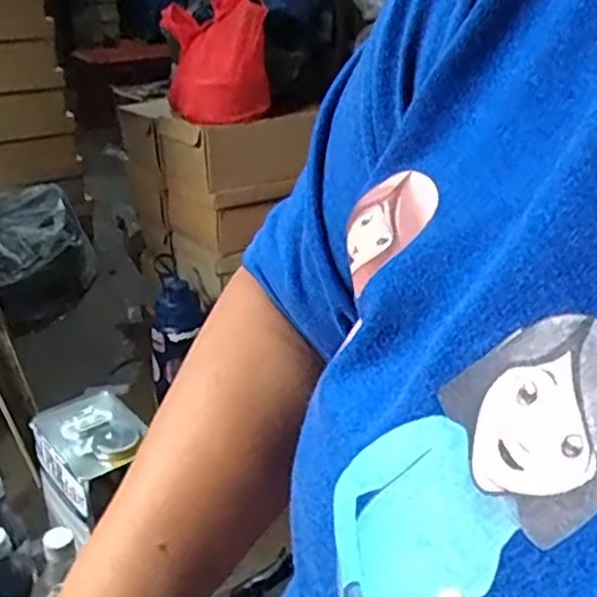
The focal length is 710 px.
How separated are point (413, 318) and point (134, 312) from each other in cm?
148.7

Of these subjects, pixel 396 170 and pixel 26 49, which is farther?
pixel 26 49

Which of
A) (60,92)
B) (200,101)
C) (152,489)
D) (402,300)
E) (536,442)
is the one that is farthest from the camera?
(60,92)

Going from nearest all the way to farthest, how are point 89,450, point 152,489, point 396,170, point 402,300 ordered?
point 402,300 < point 396,170 < point 152,489 < point 89,450

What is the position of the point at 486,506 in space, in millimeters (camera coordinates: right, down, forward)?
(40, 44, 153)

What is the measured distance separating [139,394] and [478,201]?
122.3 centimetres

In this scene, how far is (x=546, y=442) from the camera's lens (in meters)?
0.152

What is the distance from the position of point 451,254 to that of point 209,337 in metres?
0.184

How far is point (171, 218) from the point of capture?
4.109 feet

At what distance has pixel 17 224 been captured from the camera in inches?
62.74

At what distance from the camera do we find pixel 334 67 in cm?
122.3

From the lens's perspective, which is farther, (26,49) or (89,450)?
(26,49)

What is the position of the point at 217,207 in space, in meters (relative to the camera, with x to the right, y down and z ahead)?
(-0.127, -0.143, 1.107)

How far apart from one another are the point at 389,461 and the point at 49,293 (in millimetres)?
1566

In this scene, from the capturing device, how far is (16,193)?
1.748 metres

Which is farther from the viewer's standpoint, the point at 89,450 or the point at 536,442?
the point at 89,450

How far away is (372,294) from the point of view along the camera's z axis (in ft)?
0.655

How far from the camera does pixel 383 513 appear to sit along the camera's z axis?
6.60 inches

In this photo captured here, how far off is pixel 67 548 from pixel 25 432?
1.212 ft

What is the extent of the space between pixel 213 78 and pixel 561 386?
98.7 centimetres

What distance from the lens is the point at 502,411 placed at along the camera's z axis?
0.160 m

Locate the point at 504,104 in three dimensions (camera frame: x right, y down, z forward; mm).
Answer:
(58, -54, 199)

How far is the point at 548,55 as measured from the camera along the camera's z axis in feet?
0.618
